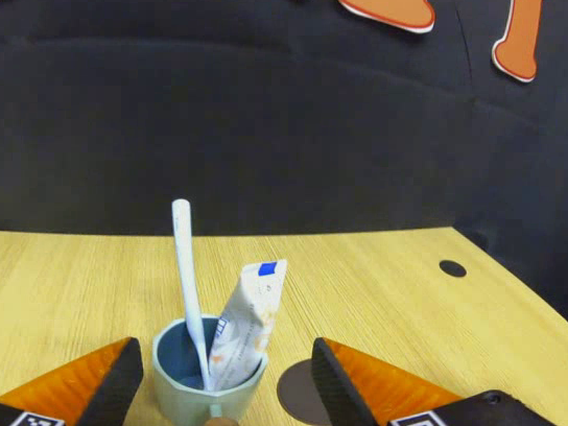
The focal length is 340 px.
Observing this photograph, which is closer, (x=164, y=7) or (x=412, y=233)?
(x=164, y=7)

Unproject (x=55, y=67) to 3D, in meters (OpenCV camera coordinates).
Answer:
(-0.277, -0.210, 0.308)

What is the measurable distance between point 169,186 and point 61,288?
226 millimetres

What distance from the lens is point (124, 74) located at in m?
0.347

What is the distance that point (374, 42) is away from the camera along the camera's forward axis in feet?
1.362

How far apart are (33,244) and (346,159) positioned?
519mm

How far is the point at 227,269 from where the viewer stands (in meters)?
0.464

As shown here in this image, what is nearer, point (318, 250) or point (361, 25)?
point (361, 25)

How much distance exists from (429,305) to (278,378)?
0.881 ft

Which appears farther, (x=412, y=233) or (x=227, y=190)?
(x=412, y=233)

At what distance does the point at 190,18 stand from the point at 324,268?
43.4cm

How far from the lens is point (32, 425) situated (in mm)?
55

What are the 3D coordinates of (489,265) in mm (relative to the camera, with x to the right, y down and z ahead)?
(421, 121, 578)

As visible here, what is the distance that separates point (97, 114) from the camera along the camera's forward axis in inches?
14.39

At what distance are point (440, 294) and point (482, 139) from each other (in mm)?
364

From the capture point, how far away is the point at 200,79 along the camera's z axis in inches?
15.07

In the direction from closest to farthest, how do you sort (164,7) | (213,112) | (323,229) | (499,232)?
(164,7), (213,112), (323,229), (499,232)

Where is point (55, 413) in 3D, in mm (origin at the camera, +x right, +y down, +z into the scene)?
(-68, 76, 69)

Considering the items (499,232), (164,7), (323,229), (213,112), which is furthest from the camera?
(499,232)

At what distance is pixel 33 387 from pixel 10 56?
44.1 cm

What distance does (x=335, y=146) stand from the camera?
0.499 m

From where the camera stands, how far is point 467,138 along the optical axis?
1.873ft

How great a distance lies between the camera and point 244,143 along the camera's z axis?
1.486 feet
